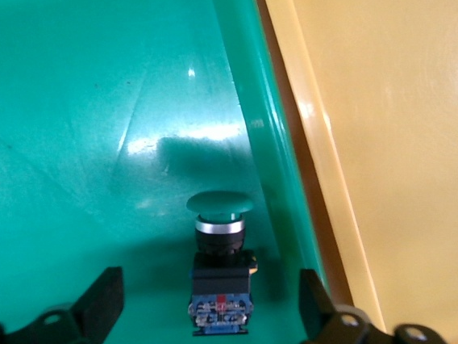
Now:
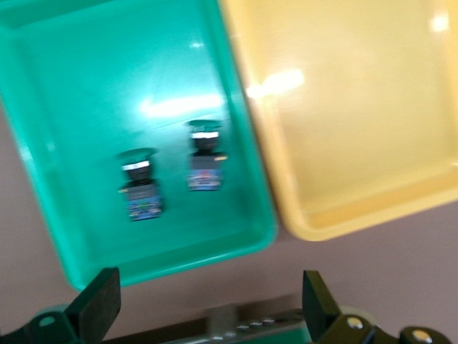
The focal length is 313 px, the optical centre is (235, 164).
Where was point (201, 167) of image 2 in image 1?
[216, 289]
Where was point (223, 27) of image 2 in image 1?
[258, 22]
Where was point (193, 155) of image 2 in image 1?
[200, 264]
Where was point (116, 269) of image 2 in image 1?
on the gripper
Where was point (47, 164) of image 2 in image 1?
out of view
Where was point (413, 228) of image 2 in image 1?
out of view
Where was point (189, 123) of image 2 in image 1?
[193, 201]
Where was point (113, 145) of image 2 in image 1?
[50, 238]
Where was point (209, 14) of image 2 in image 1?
[230, 2]
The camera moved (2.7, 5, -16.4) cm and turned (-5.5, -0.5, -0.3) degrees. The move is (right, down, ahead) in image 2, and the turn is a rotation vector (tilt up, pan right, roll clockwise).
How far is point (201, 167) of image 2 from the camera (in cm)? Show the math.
Match in image 1: (216, 289)
Lens distortion: small
With the camera's turn undone = (216, 289) rotated by (5.5, 0.5, 0.3) degrees = (219, 255)
Parallax in y = 255 - 167 = 88 px
Pixels from centre = 255 - 164 = 91 px
Depth = (focal length × move down - pixels from centre × move ahead) / parallax = (313 × 5 - 91 × (-16.4)) / 88 = (1565 - (-1492.4)) / 88 = 3057.4 / 88 = 34.7 cm
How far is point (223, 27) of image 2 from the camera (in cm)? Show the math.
Match in image 1: (258, 22)
Lens distortion: small
With the camera's turn undone = (258, 22) rotated by (5.5, 0.5, 0.3) degrees = (263, -16)
Parallax in y = -16 - 27 = -43 px
Pixels from centre = -16 - 164 = -180 px
Depth = (focal length × move down - pixels from centre × move ahead) / parallax = (313 × 5 - (-180) × (-16.4)) / (-43) = (1565 - 2952) / (-43) = -1387 / (-43) = 32.3 cm
